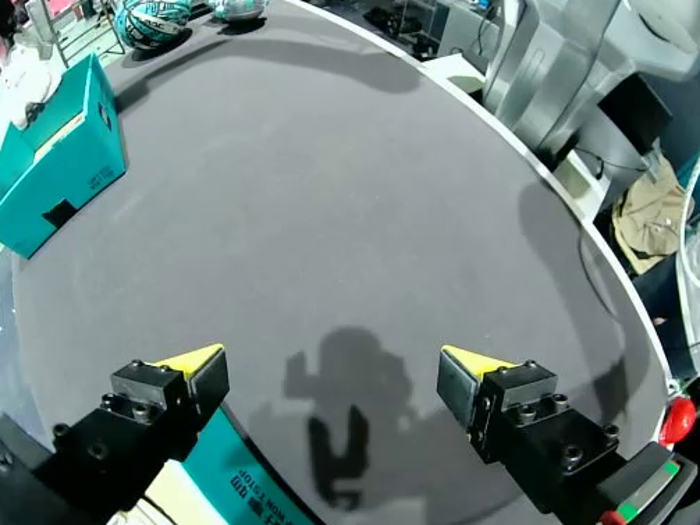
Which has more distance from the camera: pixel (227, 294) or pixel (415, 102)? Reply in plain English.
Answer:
Pixel (415, 102) lies farther out.
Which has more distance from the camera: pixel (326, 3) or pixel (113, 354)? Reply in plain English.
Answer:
Pixel (326, 3) lies farther out.
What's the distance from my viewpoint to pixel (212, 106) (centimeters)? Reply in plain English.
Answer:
I'd estimate 44.6 cm.
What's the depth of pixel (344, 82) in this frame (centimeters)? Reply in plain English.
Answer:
That's 48.7 cm.
